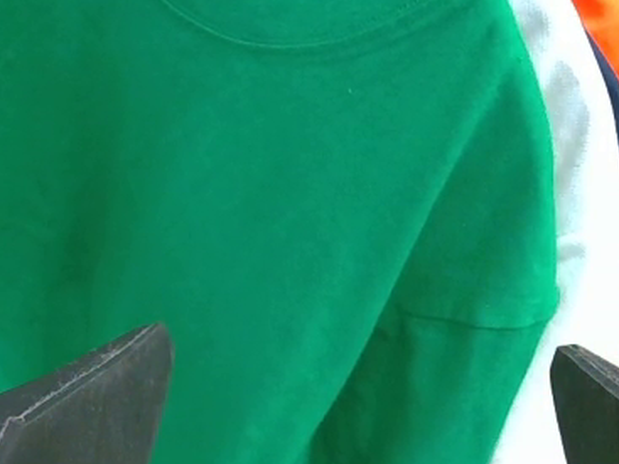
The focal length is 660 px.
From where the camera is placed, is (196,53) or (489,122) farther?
(196,53)

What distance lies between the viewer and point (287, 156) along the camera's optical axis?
0.263 metres

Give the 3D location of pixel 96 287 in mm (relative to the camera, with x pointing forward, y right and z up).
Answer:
(380, -119, -32)

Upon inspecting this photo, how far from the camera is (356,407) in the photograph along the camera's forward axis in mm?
324

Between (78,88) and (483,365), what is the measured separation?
0.745ft

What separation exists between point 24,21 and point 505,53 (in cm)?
22.0

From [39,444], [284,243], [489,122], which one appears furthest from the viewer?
[284,243]

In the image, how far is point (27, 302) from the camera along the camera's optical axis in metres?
0.397

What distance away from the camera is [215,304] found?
0.296 metres

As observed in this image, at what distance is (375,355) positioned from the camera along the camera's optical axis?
0.991 feet

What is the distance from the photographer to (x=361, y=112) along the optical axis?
24.3 cm

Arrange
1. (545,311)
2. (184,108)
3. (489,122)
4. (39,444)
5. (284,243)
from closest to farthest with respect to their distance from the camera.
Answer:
(39,444) < (489,122) < (545,311) < (284,243) < (184,108)

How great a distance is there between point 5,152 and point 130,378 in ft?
0.857

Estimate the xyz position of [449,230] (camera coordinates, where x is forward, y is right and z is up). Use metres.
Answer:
(0.251, 0.054, 0.001)

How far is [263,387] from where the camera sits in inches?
10.98

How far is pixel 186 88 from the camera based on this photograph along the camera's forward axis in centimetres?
28.8

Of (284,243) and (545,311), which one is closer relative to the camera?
(545,311)

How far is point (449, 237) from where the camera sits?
0.252m

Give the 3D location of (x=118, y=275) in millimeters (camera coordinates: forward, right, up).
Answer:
(355, -100, -23)

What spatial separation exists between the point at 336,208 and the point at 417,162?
0.038 metres

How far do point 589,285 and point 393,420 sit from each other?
11.0 cm

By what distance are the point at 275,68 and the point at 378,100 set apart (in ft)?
0.149

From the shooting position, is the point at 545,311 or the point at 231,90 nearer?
the point at 545,311
